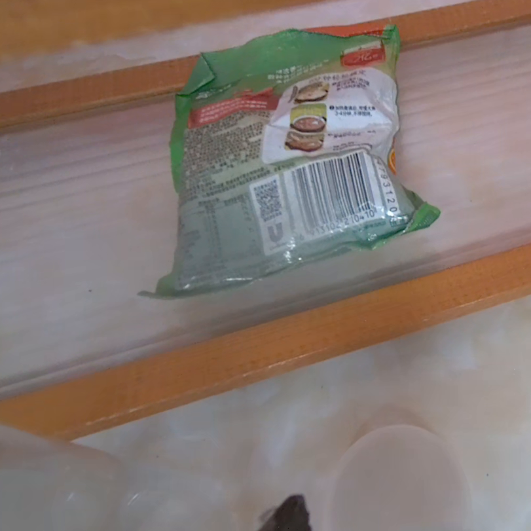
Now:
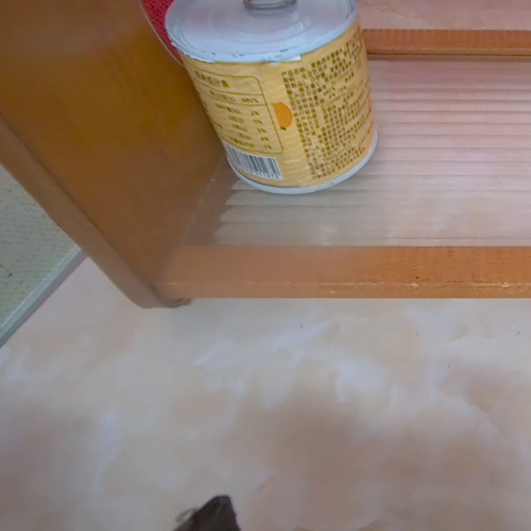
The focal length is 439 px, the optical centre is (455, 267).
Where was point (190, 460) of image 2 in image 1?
out of view
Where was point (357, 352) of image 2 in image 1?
out of view
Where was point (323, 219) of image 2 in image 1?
out of view
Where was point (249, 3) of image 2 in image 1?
out of view
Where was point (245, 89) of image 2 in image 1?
out of view
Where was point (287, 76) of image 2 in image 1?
out of view
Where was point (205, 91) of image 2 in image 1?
out of view
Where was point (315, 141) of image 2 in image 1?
out of view
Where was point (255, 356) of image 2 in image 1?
out of view
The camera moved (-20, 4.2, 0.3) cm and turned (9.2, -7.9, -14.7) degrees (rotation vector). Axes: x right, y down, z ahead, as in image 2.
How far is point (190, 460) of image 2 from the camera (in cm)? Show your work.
Same point in image 1: out of view, so can't triangulate
Depth by eye ~ 15.2 cm
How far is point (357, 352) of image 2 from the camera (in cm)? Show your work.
Same point in image 1: out of view, so can't triangulate
Depth by eye ~ 17.6 cm
